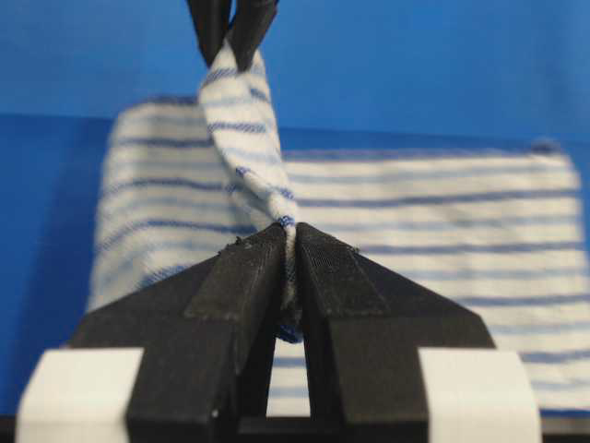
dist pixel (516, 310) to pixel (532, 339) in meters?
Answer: About 0.015 meters.
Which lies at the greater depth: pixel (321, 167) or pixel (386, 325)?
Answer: Pixel (321, 167) is further away.
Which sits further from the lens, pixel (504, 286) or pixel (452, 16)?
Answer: Pixel (452, 16), by depth.
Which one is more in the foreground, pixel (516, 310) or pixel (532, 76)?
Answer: That's pixel (516, 310).
